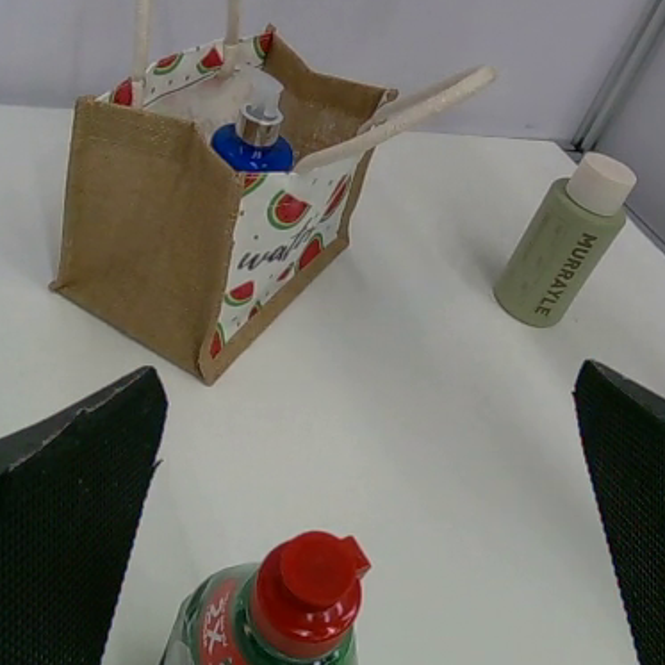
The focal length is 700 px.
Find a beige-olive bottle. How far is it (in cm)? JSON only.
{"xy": [566, 245], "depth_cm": 57.6}
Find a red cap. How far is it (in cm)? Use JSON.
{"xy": [275, 633], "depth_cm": 18.5}
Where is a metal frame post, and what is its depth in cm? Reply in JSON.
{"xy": [664, 9], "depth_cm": 89.3}
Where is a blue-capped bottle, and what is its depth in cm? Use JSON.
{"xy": [252, 147], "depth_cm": 45.0}
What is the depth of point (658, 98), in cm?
93.0
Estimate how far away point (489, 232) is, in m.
0.735
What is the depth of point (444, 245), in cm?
69.1
